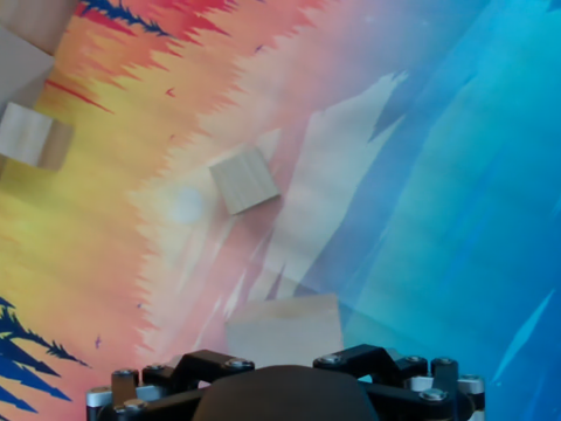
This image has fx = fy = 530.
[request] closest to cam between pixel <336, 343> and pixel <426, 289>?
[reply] pixel <336, 343>
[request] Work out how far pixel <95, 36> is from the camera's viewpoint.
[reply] 33.6 centimeters
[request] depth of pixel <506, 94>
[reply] 31.3 centimeters
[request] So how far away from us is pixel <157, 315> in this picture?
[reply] 33.2 centimeters
